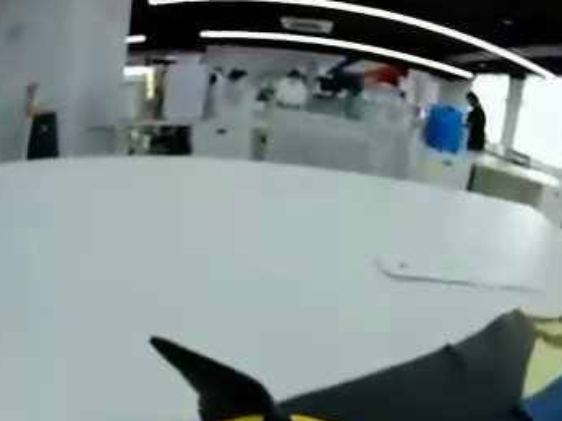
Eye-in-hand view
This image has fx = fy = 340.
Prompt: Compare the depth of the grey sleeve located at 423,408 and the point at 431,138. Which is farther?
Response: the point at 431,138

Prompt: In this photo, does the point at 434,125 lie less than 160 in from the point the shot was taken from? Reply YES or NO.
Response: YES

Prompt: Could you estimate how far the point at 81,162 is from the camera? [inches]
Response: roughly 36.0 in

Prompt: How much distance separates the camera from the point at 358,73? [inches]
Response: roughly 238.3 in

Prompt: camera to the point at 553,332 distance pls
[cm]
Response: roughly 29.5 cm

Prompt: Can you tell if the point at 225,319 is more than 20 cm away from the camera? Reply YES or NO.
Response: YES

